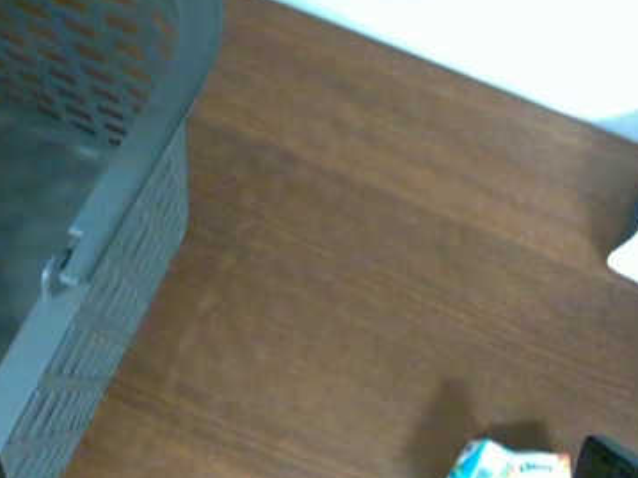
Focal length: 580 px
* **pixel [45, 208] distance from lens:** 0.495 meters.
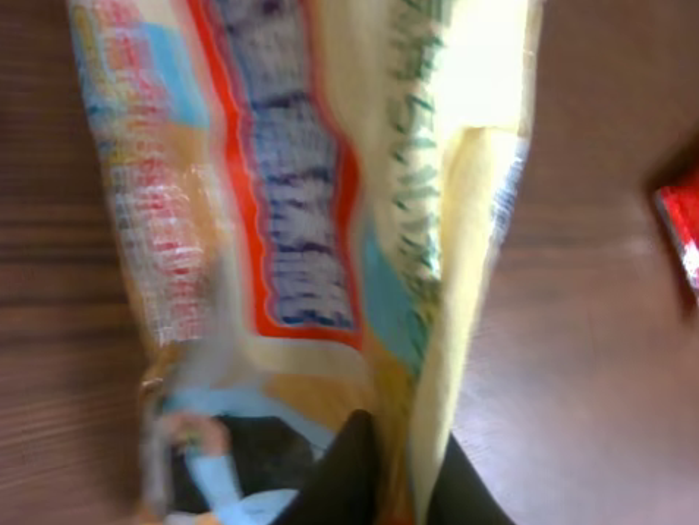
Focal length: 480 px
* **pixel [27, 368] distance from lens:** 0.135 meters.
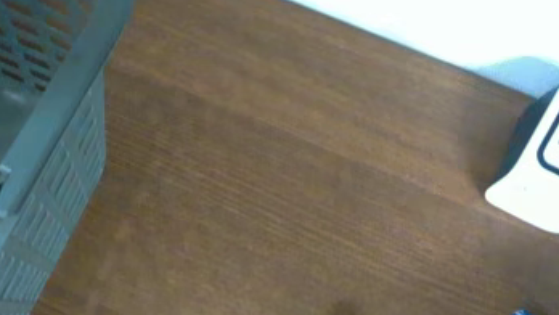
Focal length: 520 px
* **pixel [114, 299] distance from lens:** 0.468 meters.
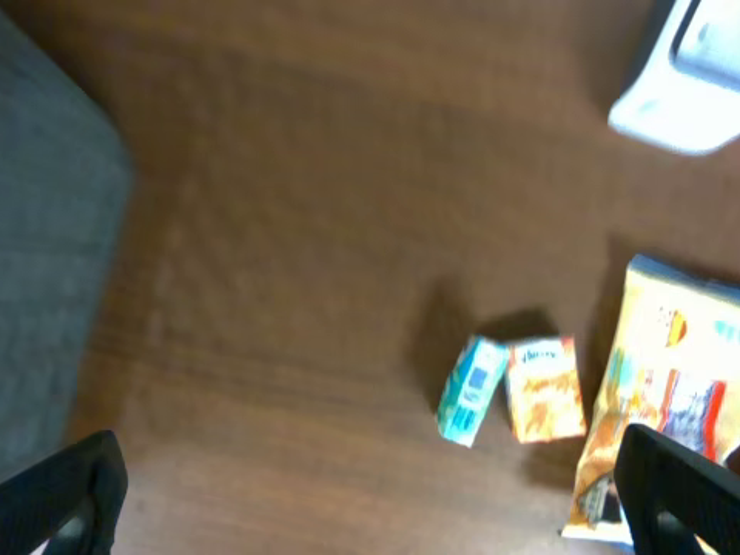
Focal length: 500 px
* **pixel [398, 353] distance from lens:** 0.410 meters.
